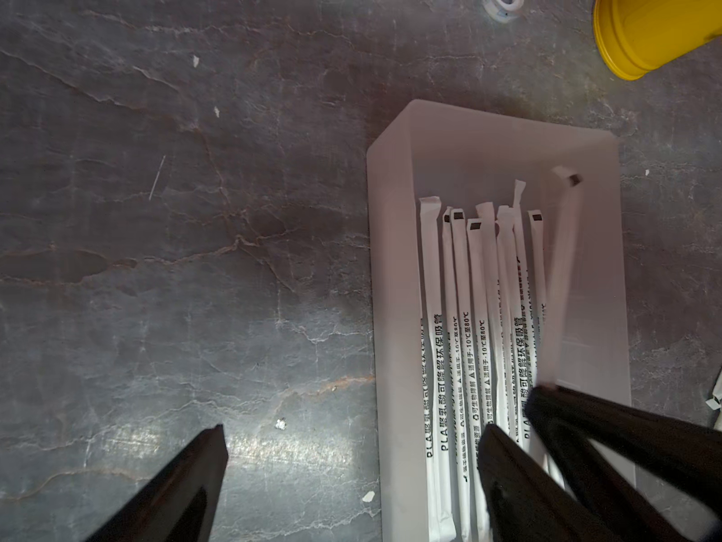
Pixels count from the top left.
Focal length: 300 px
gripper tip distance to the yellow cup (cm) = 41
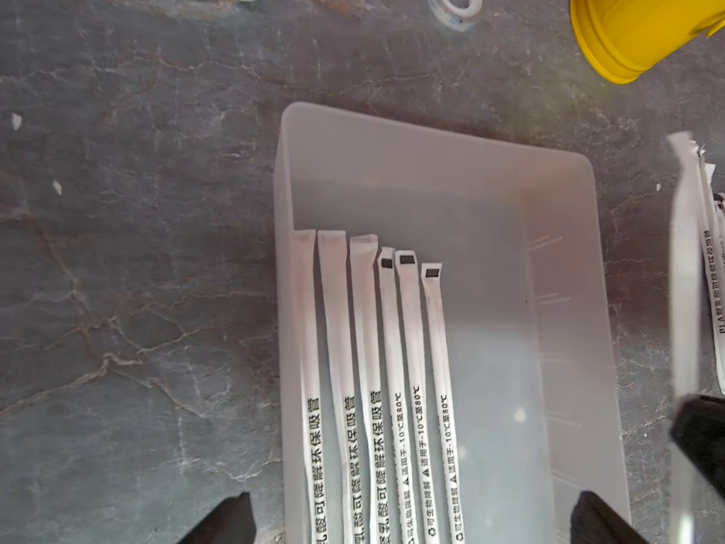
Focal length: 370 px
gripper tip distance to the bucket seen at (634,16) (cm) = 35
